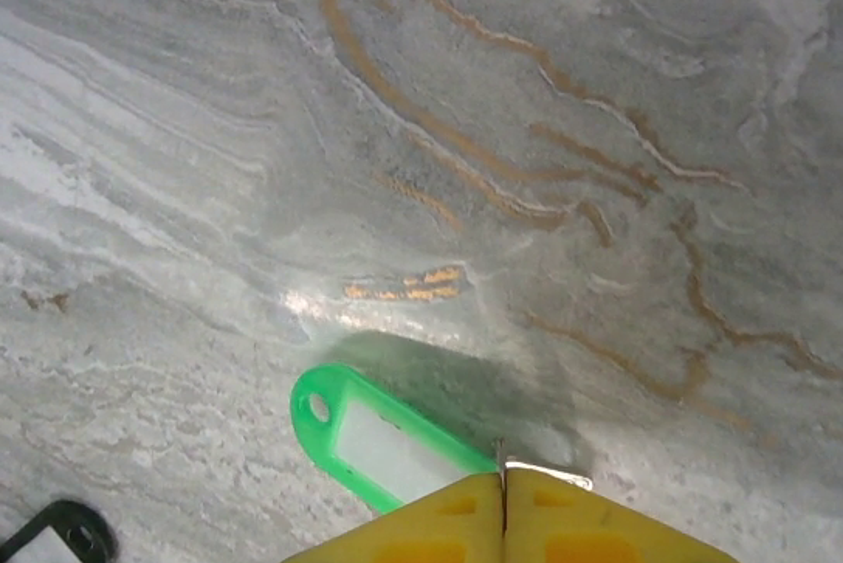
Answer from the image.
* **the small green-headed key @ (380, 438) offset left or right of the jaws:** Left 0.9 inches
* **the dark-headed key @ (39, 560) offset left or right of the jaws:** Left 4.5 inches
* **the dark-headed key @ (39, 560) along-axis offset from the fingertips:** 1.4 inches
* **in-hand camera vertical offset from the tool axis to the dark-headed key @ (39, 560):** Down 2.2 inches
